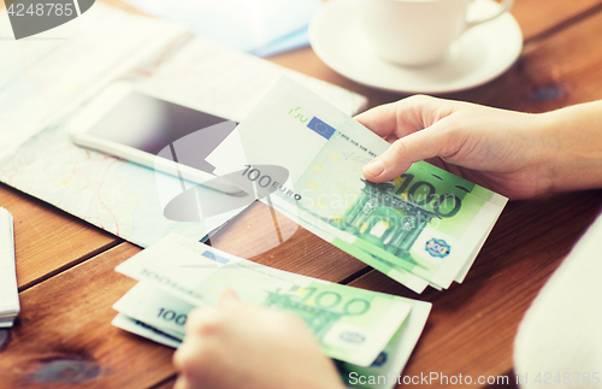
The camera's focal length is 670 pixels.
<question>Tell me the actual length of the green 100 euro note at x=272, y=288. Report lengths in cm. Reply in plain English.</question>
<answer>13.6 centimetres end to end.</answer>
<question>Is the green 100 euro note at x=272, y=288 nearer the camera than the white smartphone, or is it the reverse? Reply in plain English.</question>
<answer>The green 100 euro note, I think.</answer>
